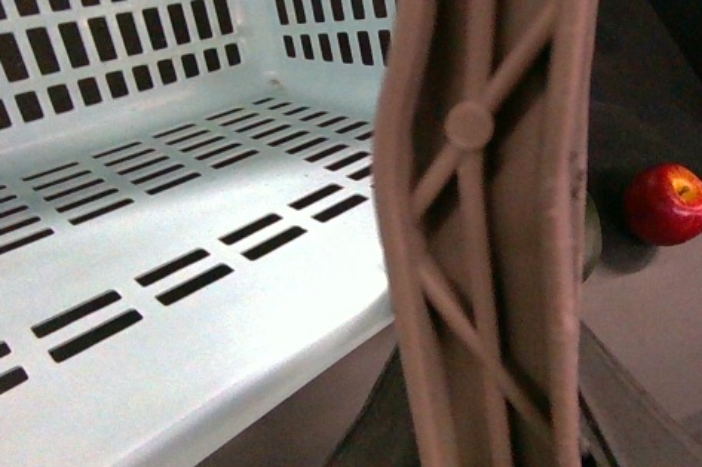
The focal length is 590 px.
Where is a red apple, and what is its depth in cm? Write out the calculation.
Position in the image: (668, 203)
Edges: (636, 176), (695, 235)
Size in pixels = √((695 - 636)² + (235 - 176)²) = 83 px
True size ≈ 7.6 cm
Distance from the camera = focal length · true size / size in pixels = 590 · 7.6 / 83 = 54.0 cm
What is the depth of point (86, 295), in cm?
17.3
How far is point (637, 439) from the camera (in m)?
0.064
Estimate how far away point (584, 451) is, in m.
0.064
